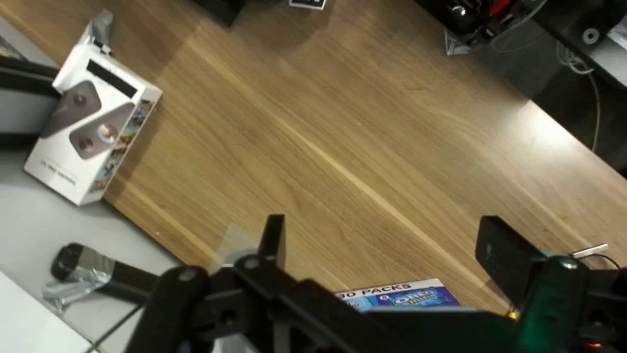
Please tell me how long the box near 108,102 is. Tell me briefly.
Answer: It's about 240 millimetres long.
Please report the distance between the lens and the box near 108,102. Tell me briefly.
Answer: 586 millimetres or so.
